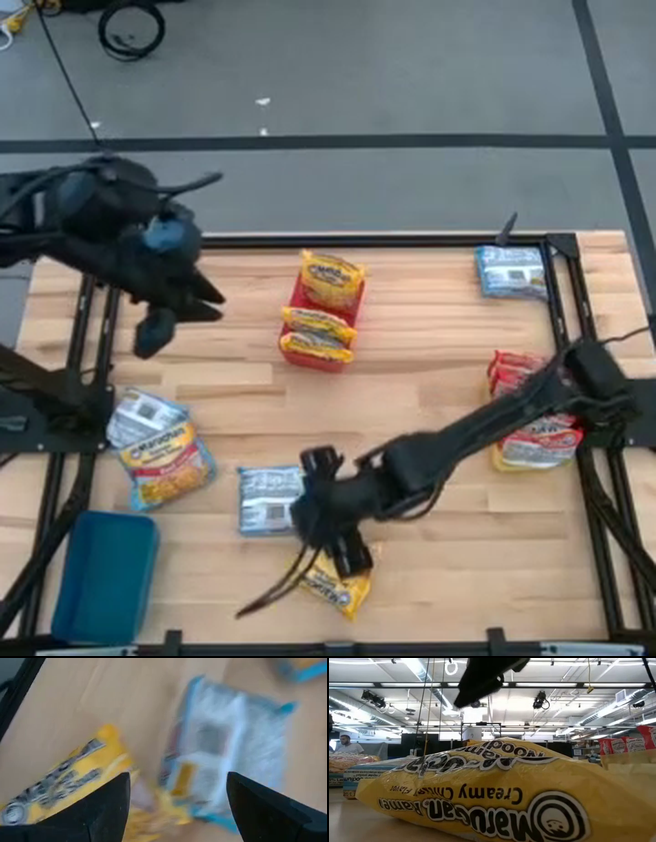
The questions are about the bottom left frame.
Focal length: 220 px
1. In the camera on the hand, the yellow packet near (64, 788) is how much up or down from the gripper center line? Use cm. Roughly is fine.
3 down
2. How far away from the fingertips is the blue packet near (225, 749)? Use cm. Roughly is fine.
9
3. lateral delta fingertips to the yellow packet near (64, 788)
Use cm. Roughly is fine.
9 to the left
